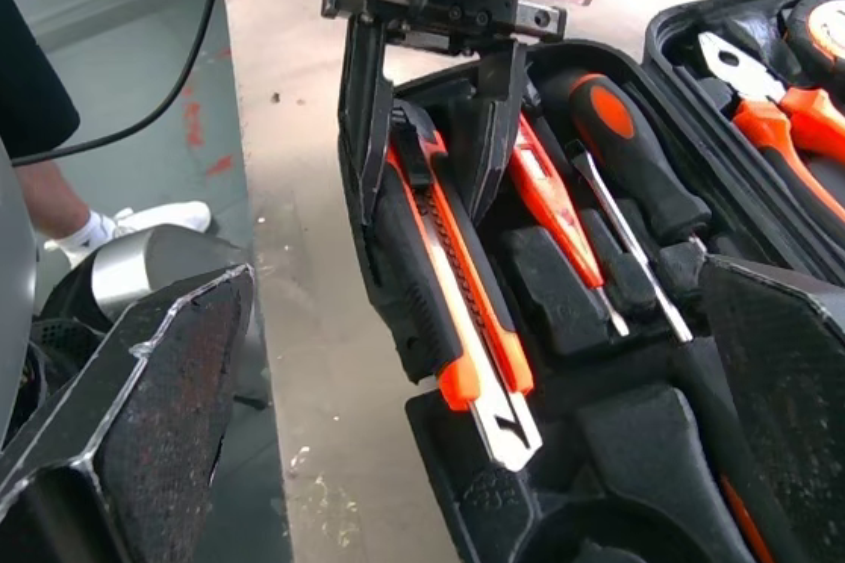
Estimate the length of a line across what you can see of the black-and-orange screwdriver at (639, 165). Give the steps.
True size ≈ 2.2 cm
Opposite edges: (615, 182), (663, 149)
Size in the image = √((663 - 615)² + (182 - 149)²) = 58 px
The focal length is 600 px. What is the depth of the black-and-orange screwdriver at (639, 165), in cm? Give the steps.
Depth = focal length · true size / size in the image = 600 · 2.2 / 58 = 22.8 cm
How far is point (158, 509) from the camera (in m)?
0.065
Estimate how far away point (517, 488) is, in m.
0.167
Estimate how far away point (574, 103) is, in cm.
24.9
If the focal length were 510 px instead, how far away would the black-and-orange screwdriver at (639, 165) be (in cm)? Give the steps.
Depth = focal length · true size / size in the image = 510 · 2.2 / 58 = 19.3 cm
